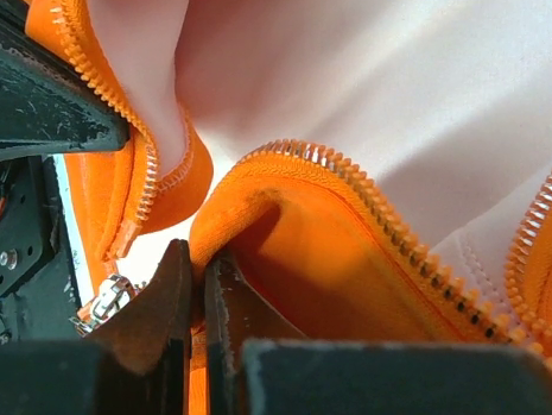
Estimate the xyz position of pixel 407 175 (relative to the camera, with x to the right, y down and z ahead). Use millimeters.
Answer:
(45, -11, 188)

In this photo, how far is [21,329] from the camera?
319 mm

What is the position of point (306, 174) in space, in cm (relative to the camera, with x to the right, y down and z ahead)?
(0.6, -0.7, 10.4)

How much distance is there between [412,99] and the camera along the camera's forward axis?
0.627 ft

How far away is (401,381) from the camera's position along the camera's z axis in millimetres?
34

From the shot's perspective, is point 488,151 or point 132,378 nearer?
point 132,378

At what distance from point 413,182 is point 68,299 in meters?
0.215

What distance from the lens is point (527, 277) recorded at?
0.141 metres

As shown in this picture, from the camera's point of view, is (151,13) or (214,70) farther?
(214,70)

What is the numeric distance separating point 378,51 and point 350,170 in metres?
0.117

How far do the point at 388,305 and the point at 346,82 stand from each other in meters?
0.124

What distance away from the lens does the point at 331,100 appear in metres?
0.211

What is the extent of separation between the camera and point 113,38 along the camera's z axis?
132 mm

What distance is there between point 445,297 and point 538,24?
0.116m

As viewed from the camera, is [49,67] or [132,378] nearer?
[132,378]

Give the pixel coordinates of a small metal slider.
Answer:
(102, 300)

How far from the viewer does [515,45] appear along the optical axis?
0.174 meters

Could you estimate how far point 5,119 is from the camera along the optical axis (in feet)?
0.431
